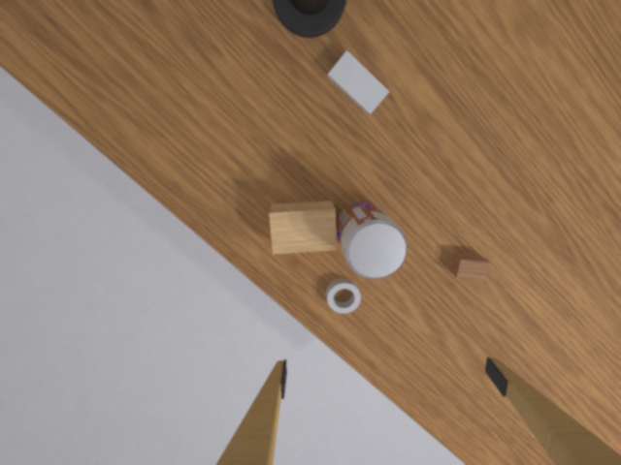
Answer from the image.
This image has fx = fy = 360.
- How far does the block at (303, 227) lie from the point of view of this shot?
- 0.46 m
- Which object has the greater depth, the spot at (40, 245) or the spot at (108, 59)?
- the spot at (40, 245)
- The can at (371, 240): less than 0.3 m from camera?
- no
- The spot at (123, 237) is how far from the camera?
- 1.35 m
